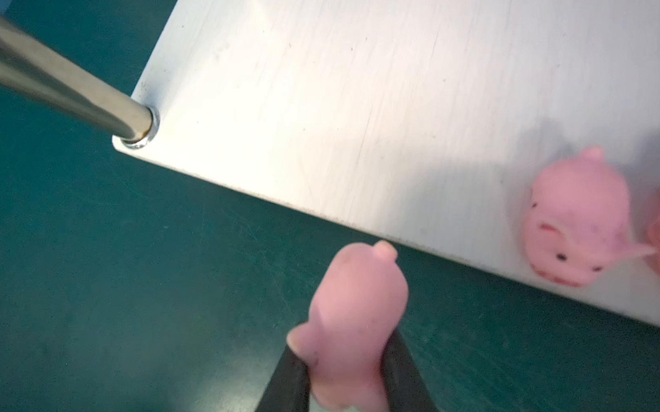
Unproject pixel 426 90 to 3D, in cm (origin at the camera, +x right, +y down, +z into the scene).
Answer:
(5.4, -6.0, 14.7)

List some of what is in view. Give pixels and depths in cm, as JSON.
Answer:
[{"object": "standing pink pigs", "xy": [577, 223], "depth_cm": 10.1}, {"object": "dark green mat", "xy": [68, 291], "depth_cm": 25.5}, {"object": "white two-tier shelf", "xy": [365, 100], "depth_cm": 15.5}]

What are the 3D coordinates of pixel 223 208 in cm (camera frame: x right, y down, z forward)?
(-9.0, 0.1, 23.5)

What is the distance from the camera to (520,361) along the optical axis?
6.77 inches

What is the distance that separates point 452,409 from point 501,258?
0.346 feet

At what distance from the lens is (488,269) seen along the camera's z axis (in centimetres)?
12.8

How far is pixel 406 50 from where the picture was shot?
0.507ft

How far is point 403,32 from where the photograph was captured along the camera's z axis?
157 millimetres

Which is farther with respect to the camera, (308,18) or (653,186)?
(308,18)

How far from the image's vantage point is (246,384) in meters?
0.206

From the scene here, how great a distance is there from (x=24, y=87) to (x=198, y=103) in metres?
0.078

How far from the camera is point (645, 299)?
112 millimetres

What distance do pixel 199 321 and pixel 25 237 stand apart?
212 mm

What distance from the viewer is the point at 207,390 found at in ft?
0.693

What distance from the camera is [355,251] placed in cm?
8.7

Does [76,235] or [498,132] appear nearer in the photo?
[498,132]

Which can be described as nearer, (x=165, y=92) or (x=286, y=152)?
(x=286, y=152)

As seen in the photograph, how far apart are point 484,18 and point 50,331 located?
0.400 m
